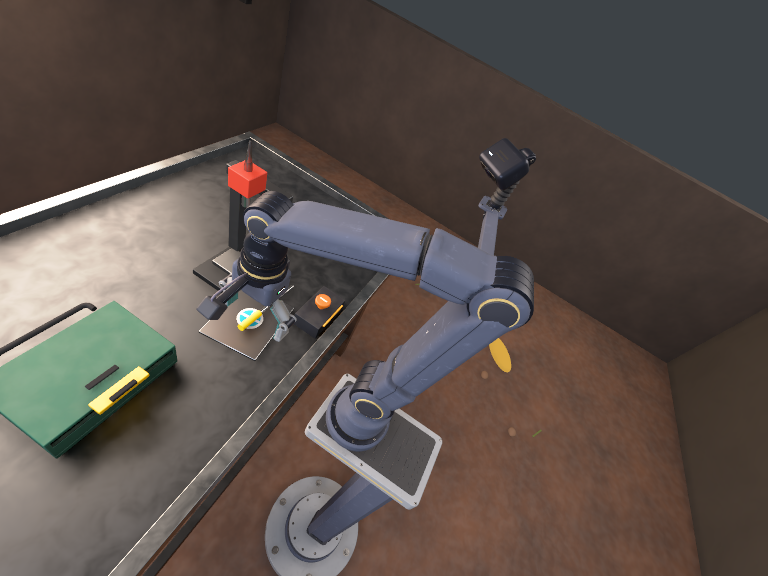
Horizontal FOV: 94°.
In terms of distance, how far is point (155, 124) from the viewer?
2.326 meters

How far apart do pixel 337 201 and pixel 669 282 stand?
2575 mm

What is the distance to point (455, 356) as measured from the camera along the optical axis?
1.506 feet

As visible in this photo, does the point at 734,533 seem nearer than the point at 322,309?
No

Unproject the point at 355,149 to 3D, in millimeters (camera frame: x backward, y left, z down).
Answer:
(-3168, 253, -1231)

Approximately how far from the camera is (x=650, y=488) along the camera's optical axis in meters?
2.094

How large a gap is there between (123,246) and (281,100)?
9.041 feet

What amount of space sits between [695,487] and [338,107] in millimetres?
3648

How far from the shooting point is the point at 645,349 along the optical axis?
2979 mm

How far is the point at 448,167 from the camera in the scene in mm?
2879

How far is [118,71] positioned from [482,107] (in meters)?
2.233

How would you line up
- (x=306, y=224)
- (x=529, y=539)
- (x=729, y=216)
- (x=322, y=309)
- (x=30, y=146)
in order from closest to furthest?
(x=306, y=224) < (x=322, y=309) < (x=529, y=539) < (x=30, y=146) < (x=729, y=216)

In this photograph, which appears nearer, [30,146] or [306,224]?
[306,224]

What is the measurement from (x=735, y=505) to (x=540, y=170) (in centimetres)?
224.6

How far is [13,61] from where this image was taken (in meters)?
1.570

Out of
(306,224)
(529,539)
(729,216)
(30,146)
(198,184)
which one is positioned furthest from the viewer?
(729,216)

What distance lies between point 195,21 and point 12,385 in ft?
7.904

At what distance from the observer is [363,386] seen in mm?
605

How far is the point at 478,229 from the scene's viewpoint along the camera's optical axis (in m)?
3.060

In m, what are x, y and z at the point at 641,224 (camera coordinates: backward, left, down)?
(-2.484, -1.795, -0.443)

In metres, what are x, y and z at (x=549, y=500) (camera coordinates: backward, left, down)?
(-1.837, -0.853, 1.095)

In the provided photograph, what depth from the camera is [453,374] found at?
84.86 inches
